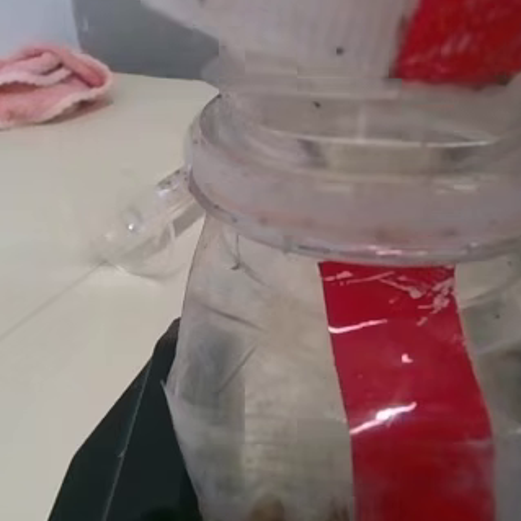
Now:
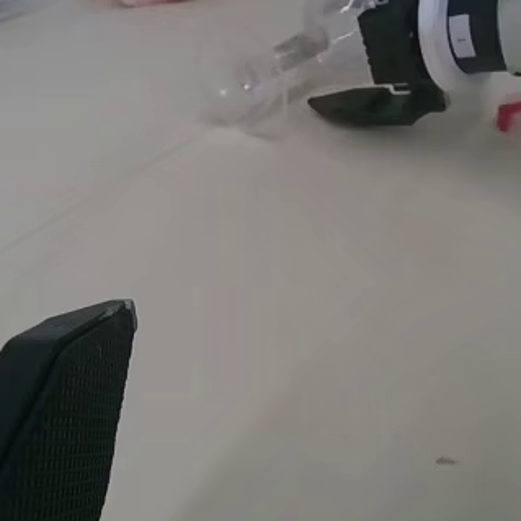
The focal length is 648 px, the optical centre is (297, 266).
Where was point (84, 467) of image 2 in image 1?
on the gripper
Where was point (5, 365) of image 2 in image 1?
on the gripper
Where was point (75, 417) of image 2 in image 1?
on the gripper
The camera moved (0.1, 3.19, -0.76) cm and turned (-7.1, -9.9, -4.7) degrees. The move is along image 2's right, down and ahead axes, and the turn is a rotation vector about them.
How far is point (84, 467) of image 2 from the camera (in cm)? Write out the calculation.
Match in image 1: it moves with the camera, so can't triangulate
Depth by eye ≈ 7.8 cm
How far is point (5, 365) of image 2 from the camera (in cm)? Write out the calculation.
Match in image 1: it moves with the camera, so can't triangulate
Depth by eye ≈ 7.2 cm
